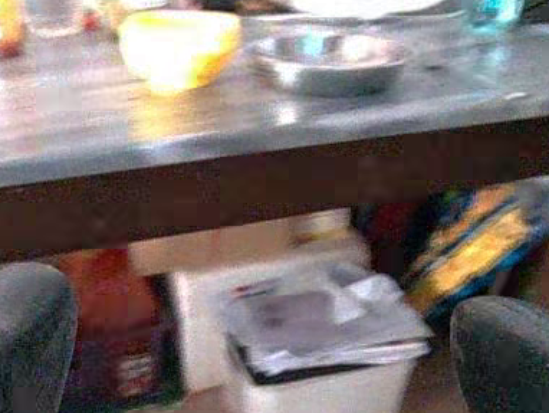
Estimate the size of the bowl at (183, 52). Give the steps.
Actual size ≈ 10.6 cm
Endpoints: (121, 52), (234, 52)
Size in pixels = 234 - 121 = 113 px
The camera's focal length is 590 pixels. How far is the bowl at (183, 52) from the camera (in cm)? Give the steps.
Depth = focal length * actual size / size in pixels = 590 * 10.6 / 113 = 55.3 cm
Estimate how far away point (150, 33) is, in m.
0.506
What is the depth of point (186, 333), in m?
1.086
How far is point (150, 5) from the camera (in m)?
0.738
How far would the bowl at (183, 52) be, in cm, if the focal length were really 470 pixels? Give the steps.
Depth = focal length * actual size / size in pixels = 470 * 10.6 / 113 = 44.1 cm
